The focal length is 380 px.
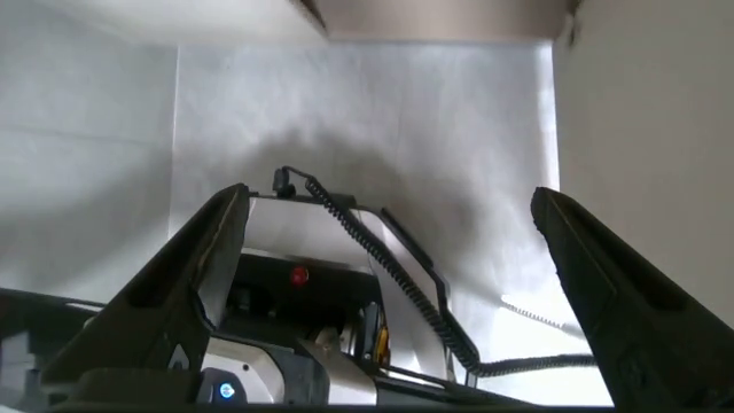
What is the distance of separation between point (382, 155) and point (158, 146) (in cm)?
53.9

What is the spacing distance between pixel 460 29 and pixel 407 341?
1.704 ft

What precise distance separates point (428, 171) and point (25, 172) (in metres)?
0.725

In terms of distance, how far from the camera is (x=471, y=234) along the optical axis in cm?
76.8

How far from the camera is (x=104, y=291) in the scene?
0.805m

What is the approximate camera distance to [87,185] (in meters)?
0.740

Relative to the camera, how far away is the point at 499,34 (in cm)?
60.1

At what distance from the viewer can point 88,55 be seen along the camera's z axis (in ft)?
2.316

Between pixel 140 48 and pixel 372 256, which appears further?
pixel 140 48

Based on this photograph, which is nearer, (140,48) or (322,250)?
(322,250)

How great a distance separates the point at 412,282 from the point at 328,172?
1.179 feet

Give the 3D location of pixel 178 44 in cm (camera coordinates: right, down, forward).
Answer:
(-37.6, -32.5, 75.2)

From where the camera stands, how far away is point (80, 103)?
2.315 feet

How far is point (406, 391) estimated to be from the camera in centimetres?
38.3

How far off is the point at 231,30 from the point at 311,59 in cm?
22.0

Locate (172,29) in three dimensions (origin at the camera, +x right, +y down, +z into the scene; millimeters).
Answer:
(-336, -308, 653)

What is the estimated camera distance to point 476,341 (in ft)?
2.582

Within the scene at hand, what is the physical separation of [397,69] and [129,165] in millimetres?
622

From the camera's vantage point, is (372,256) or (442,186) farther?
(442,186)

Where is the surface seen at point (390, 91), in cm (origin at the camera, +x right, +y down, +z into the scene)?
(5.5, -24.0, 78.9)

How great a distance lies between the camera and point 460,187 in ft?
2.512
